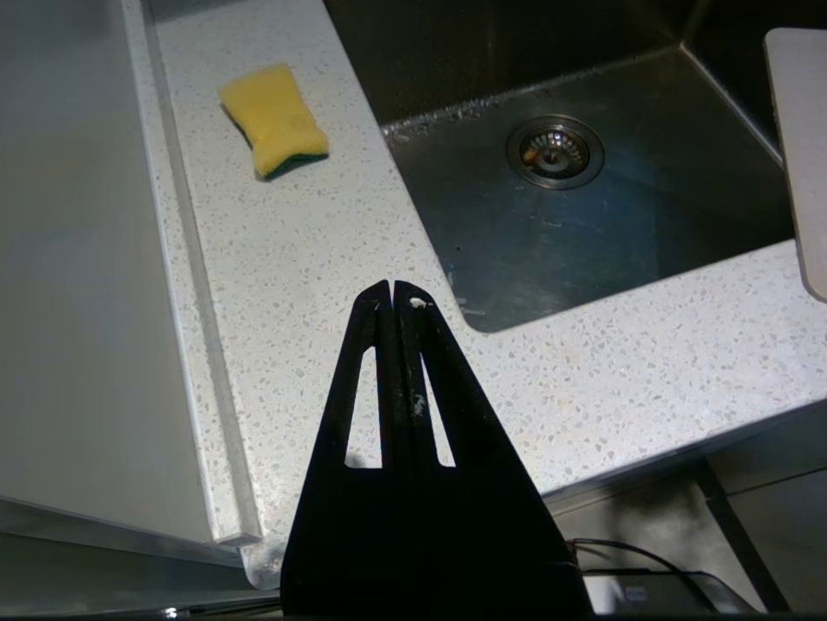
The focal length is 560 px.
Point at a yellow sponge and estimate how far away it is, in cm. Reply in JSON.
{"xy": [261, 97], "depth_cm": 41.4}
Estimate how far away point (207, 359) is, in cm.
30.4
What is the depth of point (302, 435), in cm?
31.6
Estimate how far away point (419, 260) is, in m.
0.363
